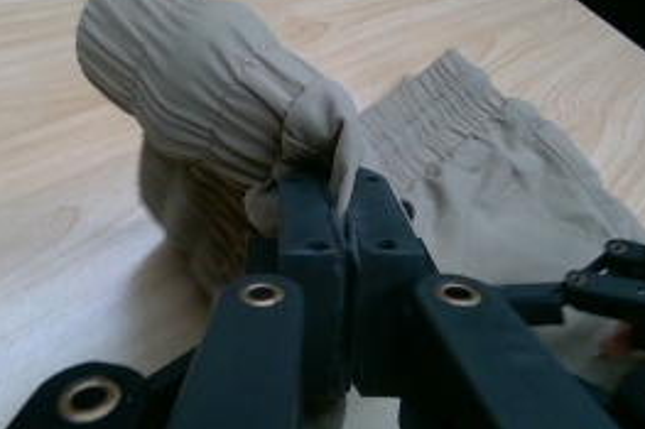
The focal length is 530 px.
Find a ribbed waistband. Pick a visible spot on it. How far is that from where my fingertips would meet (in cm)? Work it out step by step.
Where the fingertips would meet: pixel (320, 214), depth ≈ 11.4 cm
Ribbed waistband: pixel (445, 101), depth ≈ 33.8 cm
Ahead = object depth - fingertip depth = 33.8 - 11.4 = 22.4 cm
Right of the fingertips ≈ 9.8 cm
Down from the fingertips ≈ -5.7 cm
Distance = sqrt(ahead^2 + right^2 + down^2) = sqrt(22.4^2 + 9.8^2 + (-5.7)^2) = 25.1 cm
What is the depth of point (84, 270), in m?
0.217
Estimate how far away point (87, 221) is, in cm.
23.1
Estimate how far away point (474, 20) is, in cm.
43.3
